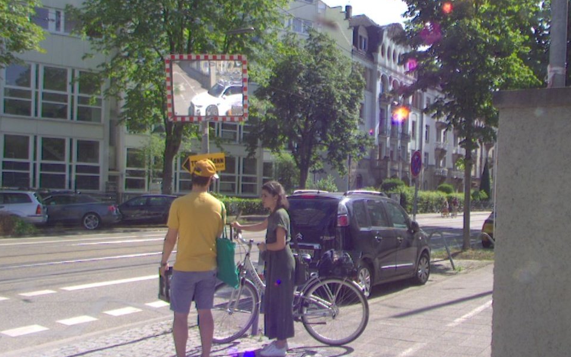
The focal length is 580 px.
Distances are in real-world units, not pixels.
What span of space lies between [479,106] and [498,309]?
31.4 ft

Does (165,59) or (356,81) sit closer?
(165,59)

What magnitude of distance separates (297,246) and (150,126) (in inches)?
1117

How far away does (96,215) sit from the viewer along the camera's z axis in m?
23.5

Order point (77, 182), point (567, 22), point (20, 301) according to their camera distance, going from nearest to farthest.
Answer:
point (567, 22) → point (20, 301) → point (77, 182)

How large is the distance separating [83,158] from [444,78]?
2792 cm

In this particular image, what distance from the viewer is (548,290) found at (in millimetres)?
9782

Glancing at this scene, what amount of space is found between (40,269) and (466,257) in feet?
33.5

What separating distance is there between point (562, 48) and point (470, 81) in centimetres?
1288

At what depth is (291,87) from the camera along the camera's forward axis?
36489mm

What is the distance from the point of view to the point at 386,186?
5689 cm

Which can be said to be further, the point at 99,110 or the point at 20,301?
the point at 99,110

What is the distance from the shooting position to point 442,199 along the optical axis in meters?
63.5

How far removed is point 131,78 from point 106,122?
3151 mm

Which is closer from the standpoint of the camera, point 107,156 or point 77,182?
point 77,182

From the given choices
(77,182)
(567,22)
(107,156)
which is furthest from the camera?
(107,156)

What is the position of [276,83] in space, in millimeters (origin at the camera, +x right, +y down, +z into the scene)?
(-487, -5897, 38015)

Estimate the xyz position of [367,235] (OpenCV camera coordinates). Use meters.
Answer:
(1.28, 0.85, 8.91)

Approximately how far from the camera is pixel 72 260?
42.3 feet

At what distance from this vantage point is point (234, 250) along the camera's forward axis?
504 cm

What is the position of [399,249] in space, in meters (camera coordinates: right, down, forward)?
(1.97, 1.18, 9.93)

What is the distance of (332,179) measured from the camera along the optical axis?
58398 mm

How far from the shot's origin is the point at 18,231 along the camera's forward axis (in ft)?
64.2
